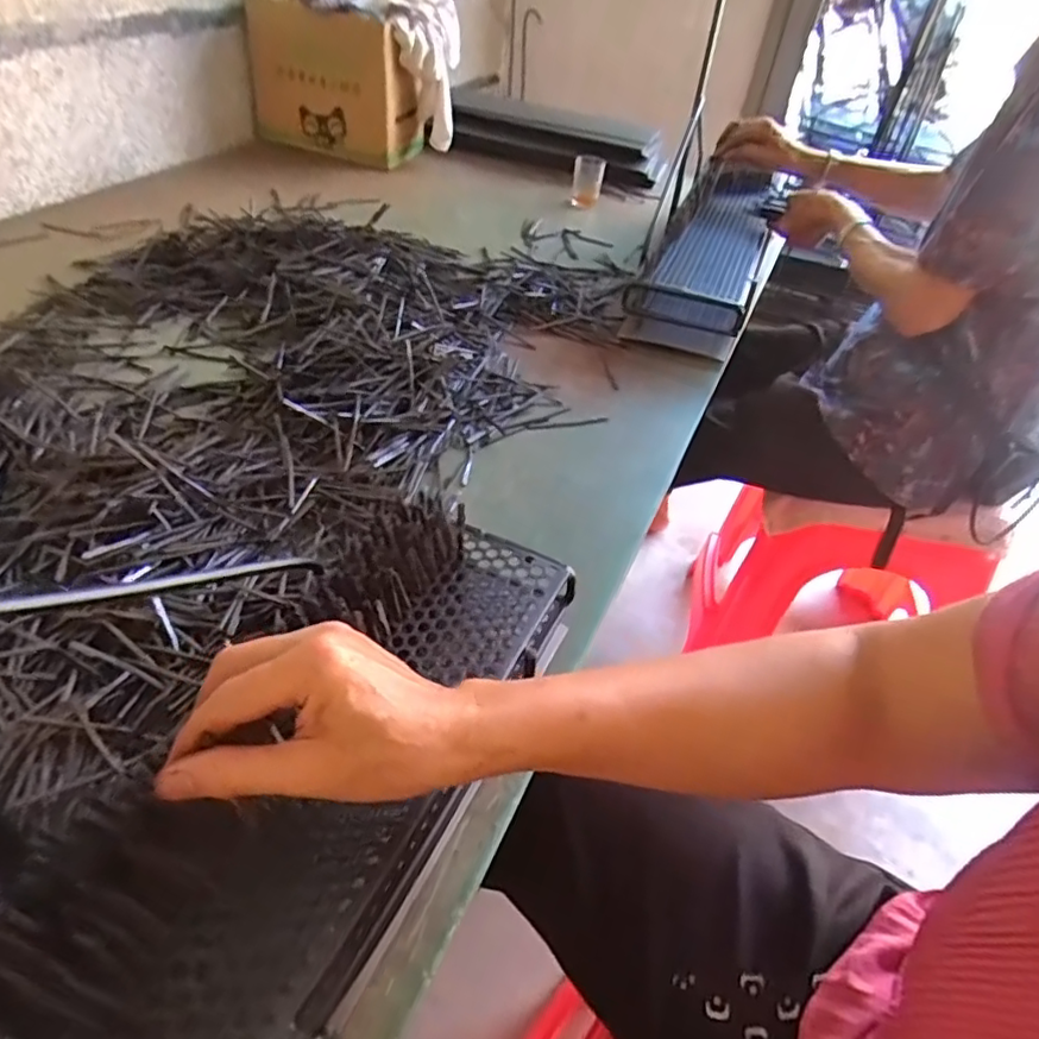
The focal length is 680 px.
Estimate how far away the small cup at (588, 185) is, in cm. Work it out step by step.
Edges: (591, 155), (584, 208)
True size ≈ 10.1 cm
Size in pixels = √((591 − 584)² + (208 − 155)²) = 53 px
Distance = focal length × true size ÷ size in pixels = 680 × 10.1 ÷ 53 = 129.6 cm
